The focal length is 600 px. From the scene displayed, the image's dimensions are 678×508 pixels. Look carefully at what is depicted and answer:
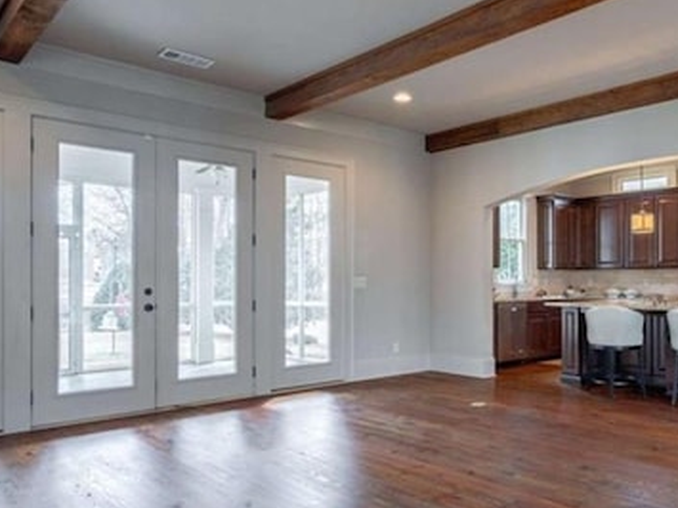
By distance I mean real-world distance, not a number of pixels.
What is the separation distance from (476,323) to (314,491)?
4185 millimetres

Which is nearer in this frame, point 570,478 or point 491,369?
point 570,478

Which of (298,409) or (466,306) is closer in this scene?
(298,409)

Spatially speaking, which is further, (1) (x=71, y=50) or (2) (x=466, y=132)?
(2) (x=466, y=132)

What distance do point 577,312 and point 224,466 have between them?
420 centimetres

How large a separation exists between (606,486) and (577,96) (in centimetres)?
407

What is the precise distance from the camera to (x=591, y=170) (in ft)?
19.4

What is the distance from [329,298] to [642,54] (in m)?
3.96

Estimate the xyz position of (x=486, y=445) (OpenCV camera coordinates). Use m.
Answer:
(1.04, 1.36, 4.09)

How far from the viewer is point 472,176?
7.20 m

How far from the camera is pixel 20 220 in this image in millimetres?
5165

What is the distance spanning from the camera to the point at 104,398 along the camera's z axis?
5472 millimetres

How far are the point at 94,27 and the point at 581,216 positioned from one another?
7.33 metres

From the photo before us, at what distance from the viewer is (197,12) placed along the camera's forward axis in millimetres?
4428

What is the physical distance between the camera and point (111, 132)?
5.61 meters

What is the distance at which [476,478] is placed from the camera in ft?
11.3

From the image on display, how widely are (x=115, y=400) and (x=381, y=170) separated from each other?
147 inches

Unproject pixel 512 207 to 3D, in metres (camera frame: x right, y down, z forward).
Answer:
(2.72, -0.73, 9.07)

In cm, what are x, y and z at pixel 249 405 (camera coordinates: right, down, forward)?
(-80, 142, 579)

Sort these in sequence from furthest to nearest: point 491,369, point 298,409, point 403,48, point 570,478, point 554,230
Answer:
1. point 554,230
2. point 491,369
3. point 298,409
4. point 403,48
5. point 570,478

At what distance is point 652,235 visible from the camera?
27.4ft

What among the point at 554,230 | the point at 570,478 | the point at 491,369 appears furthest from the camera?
the point at 554,230

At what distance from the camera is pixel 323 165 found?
22.3 ft
